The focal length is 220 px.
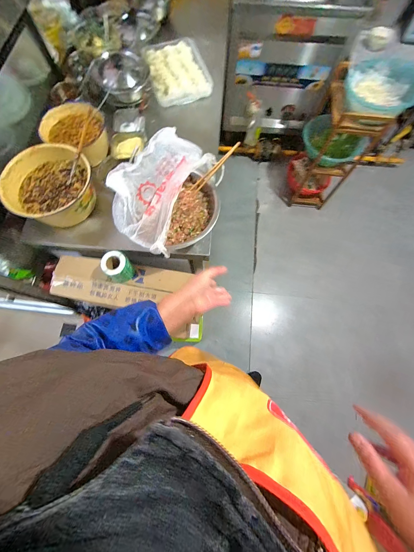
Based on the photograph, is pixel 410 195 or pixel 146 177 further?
pixel 410 195

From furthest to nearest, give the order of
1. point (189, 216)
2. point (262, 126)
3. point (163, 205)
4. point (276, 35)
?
point (262, 126), point (276, 35), point (189, 216), point (163, 205)

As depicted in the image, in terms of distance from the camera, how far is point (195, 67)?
34.96 inches

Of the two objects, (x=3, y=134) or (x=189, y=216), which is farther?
(x=3, y=134)

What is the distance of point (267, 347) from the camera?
4.567 ft

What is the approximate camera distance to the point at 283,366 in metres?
1.379

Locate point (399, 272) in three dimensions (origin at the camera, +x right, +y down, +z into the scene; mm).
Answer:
(1479, -25, 1720)

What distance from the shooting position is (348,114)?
105.4 cm

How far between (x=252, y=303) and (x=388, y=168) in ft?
4.952

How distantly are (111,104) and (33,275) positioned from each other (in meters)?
0.717

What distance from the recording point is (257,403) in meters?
0.245

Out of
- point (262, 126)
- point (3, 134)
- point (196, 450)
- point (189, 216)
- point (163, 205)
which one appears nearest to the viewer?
point (196, 450)

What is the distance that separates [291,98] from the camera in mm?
1493

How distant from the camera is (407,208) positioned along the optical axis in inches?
66.88

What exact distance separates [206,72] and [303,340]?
145.9 centimetres

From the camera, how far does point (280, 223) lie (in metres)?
1.665

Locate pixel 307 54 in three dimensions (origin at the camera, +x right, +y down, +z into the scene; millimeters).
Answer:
(546, -1208, 1221)

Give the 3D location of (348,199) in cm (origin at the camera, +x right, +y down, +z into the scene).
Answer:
(118.8, -64.1, 187.5)

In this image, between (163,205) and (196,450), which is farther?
(163,205)

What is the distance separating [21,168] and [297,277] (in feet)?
5.393

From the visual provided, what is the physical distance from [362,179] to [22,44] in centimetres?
213.9

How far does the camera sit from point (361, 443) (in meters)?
0.286

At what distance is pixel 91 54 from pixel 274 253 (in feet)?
4.764
